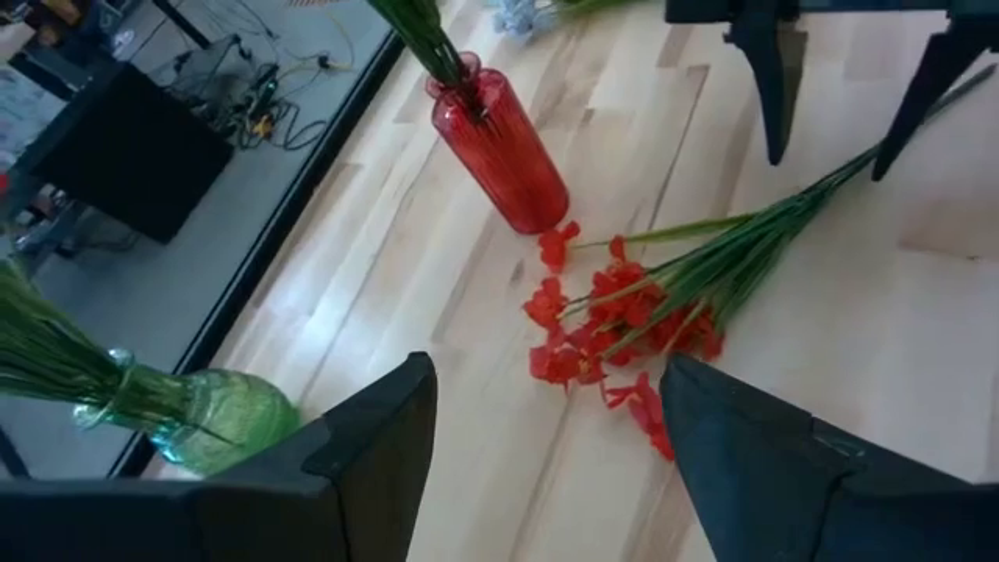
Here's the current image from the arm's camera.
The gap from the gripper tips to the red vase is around 21.8 centimetres.
